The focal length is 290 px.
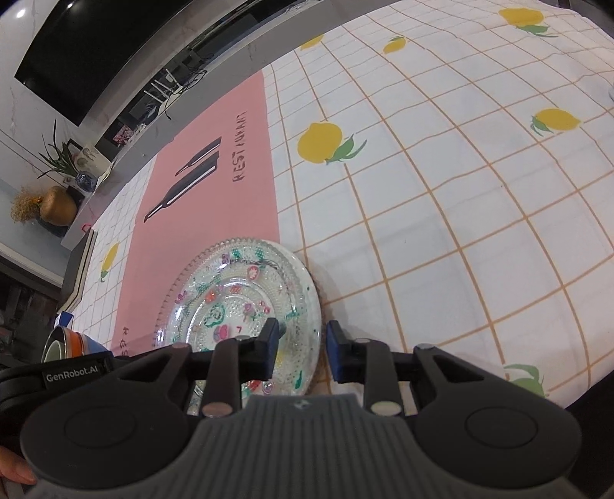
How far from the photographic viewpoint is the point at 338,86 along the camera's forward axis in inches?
11.67

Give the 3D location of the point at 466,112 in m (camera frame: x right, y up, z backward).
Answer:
(0.136, 0.122, -0.188)

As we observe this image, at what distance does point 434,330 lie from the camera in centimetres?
14.2

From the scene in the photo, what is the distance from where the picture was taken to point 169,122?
1.369 metres

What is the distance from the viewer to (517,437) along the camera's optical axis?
38 mm

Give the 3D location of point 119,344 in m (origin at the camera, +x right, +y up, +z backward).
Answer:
(-0.246, -0.114, -0.315)

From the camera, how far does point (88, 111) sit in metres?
1.315

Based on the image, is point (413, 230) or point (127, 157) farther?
point (127, 157)

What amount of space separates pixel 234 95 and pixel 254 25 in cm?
133.2

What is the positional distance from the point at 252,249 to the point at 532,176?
0.658 feet

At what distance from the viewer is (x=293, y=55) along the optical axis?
0.416 meters

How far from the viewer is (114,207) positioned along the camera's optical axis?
60.1 cm

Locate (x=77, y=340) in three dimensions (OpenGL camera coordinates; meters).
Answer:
(-0.235, -0.085, -0.222)

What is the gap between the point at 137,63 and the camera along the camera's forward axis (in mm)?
1196

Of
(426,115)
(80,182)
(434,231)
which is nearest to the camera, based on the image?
(434,231)

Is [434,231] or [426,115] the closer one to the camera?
[434,231]

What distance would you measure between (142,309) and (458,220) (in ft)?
1.125

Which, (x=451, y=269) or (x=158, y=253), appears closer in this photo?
(x=451, y=269)

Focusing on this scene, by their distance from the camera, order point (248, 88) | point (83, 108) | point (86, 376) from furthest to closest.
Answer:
point (83, 108)
point (248, 88)
point (86, 376)

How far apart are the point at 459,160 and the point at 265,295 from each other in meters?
0.166

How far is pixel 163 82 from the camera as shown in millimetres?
1319

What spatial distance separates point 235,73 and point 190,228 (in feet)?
4.332

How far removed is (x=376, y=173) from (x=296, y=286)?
0.365 ft
